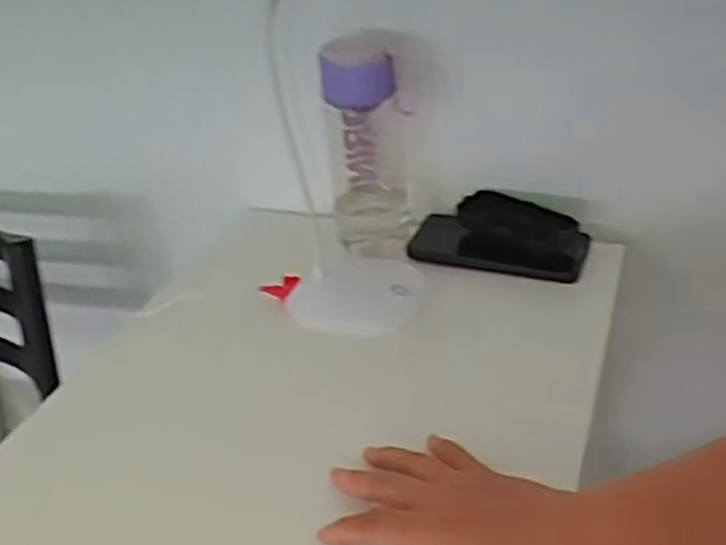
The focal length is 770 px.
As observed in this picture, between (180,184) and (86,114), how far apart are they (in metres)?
0.139

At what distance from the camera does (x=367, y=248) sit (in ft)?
2.372

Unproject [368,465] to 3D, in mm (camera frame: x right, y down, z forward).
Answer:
(3, 124, 495)

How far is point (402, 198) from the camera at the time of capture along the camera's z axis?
2.399ft

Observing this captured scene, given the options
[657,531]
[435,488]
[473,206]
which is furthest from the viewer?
[473,206]

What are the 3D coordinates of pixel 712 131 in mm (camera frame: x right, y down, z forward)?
(226, -92, 501)

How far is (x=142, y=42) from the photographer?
76.6 cm

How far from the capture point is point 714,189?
1.829ft

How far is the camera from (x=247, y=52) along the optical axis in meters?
0.641

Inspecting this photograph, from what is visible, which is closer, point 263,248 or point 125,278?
point 263,248

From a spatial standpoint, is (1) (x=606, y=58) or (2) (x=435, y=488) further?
(2) (x=435, y=488)

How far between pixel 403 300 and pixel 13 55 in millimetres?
575

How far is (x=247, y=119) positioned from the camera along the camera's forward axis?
0.723m

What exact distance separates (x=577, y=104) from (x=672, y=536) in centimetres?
22.9

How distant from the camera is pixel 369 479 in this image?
0.464m

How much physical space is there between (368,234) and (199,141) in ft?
0.733

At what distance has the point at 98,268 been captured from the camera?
102.4 centimetres

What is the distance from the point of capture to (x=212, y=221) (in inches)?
35.12

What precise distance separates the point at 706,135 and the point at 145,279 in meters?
0.731

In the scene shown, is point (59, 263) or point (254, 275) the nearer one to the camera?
point (254, 275)

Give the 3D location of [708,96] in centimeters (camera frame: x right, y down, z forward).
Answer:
(19.5, -9.9, 43.6)

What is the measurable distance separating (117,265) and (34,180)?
0.148 meters

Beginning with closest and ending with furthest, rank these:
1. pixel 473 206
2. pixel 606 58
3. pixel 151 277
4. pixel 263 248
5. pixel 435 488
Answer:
pixel 606 58, pixel 435 488, pixel 473 206, pixel 263 248, pixel 151 277
